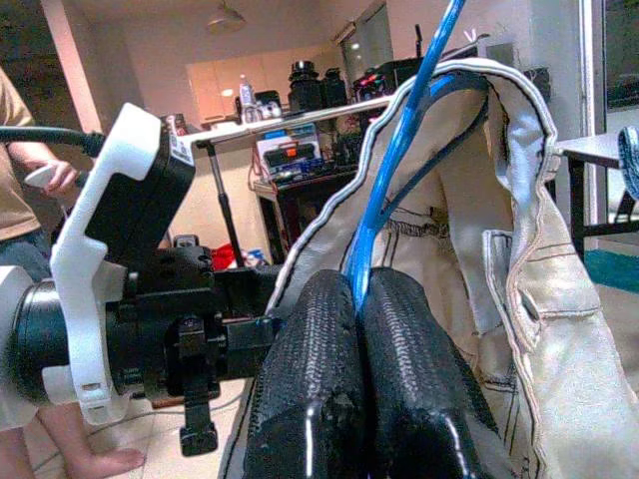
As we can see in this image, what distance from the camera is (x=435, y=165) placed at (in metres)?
0.13

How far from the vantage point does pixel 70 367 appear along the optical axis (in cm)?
13.9

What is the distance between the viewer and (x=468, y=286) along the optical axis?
0.15 metres

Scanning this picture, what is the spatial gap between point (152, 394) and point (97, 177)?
3.36 inches

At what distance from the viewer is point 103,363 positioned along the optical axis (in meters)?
0.14

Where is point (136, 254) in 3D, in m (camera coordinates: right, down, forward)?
(-0.061, 0.007, 0.134)

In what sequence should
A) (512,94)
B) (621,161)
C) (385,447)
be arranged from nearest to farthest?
1. (385,447)
2. (512,94)
3. (621,161)

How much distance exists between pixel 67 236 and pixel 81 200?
12 millimetres

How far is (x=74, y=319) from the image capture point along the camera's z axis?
0.435ft

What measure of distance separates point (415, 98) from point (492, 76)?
3.7 cm

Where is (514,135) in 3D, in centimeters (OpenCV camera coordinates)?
(5.8, -2.9, 11.8)

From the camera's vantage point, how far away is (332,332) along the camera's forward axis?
0.214 feet

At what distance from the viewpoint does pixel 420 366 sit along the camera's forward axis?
0.197 ft

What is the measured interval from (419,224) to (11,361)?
151 millimetres

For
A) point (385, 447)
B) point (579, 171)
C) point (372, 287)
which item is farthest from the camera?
point (579, 171)

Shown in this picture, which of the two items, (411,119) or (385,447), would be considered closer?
(385,447)

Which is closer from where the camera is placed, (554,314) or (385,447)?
(385,447)

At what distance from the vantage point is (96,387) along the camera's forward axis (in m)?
0.14

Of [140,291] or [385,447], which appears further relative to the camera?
[140,291]

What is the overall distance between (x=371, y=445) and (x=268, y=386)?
1.8 centimetres

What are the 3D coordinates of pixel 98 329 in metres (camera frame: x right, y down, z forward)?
(-0.076, 0.033, 0.136)

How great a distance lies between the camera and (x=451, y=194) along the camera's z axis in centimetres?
13.7

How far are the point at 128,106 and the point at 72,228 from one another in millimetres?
46
